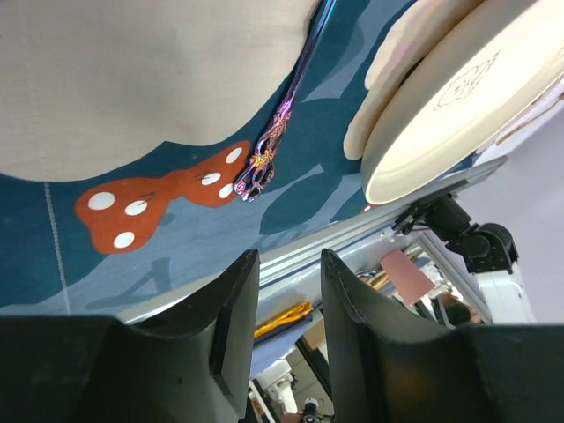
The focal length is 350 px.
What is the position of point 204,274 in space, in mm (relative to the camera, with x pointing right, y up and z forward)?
(-60, -46, 251)

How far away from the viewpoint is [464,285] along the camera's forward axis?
916mm

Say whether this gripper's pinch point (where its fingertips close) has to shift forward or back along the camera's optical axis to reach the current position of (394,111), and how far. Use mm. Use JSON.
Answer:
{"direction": "forward", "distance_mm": 26}

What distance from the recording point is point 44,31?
0.239ft

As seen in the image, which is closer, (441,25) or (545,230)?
(441,25)

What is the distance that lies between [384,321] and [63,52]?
94 millimetres

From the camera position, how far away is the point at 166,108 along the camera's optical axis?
108mm

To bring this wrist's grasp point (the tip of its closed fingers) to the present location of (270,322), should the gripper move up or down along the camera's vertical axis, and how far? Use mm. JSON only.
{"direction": "down", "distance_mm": 175}

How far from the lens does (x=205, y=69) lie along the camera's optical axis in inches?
4.11

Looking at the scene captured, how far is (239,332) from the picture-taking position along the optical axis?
0.089 m

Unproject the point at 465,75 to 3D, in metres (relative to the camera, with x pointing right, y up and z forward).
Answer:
(0.116, 0.088, 0.220)

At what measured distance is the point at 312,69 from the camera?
5.22 inches

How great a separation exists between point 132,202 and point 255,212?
0.288 feet

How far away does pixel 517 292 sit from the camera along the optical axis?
52.1 centimetres

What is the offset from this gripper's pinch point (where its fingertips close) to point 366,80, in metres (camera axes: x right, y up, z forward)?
(0.036, 0.081, 0.011)

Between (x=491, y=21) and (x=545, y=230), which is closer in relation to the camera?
(x=491, y=21)

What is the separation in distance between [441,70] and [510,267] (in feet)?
1.577

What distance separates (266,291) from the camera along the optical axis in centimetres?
41.8

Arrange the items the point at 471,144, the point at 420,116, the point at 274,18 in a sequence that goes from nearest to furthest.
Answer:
the point at 274,18
the point at 420,116
the point at 471,144

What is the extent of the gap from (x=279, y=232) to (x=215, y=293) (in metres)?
0.180

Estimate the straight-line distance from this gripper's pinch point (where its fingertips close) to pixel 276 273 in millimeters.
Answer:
242

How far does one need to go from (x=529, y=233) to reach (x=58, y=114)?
36.99 inches

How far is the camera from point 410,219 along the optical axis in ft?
1.836

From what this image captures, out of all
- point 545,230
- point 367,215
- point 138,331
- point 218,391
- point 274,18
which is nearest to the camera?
point 138,331

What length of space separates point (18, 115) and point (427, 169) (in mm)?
299

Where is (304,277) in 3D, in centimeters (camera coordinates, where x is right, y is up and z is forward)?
(2.5, -9.1, 48.1)

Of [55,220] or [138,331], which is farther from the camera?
[55,220]
